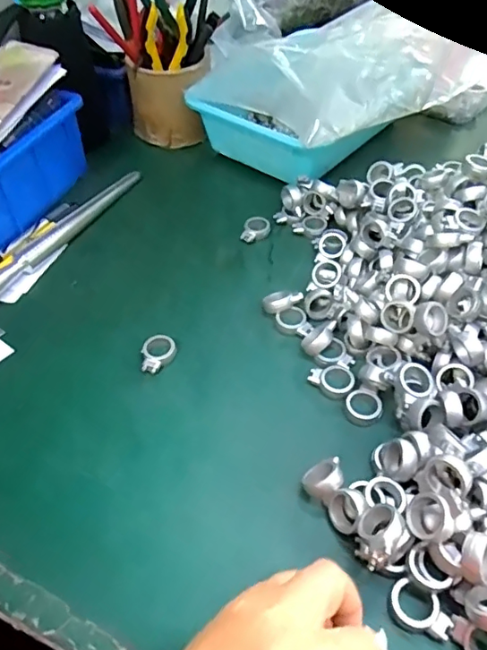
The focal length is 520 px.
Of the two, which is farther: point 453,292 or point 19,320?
point 19,320

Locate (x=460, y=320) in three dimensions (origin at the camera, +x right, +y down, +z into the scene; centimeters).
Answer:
(16.2, -0.3, 38.5)

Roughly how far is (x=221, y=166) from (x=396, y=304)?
30.7cm

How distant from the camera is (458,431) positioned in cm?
34.4

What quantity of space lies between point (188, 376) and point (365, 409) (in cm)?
13.6

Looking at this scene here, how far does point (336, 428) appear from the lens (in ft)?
1.20

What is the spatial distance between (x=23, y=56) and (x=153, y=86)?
0.448 feet

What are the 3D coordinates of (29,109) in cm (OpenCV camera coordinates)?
(-20.3, -20.4, 48.8)

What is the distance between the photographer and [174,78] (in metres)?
0.58

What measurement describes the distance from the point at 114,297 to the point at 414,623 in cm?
32.8

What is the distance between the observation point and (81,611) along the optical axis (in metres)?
0.29

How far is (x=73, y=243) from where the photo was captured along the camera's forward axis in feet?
1.68

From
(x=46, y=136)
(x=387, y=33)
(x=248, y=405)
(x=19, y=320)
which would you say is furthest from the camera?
(x=387, y=33)

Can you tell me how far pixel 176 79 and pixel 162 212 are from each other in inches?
6.30

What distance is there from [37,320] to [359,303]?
0.28 meters

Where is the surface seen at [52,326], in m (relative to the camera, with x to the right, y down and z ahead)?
(-0.162, 0.001, 0.438)

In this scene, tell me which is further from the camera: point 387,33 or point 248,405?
point 387,33

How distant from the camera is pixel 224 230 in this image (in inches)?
20.69

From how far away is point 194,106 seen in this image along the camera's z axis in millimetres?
549

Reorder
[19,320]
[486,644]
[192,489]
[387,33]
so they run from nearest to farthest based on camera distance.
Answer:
[486,644]
[192,489]
[19,320]
[387,33]

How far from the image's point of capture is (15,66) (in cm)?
49.4

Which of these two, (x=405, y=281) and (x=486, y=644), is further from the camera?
(x=405, y=281)

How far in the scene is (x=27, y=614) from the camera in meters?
0.29
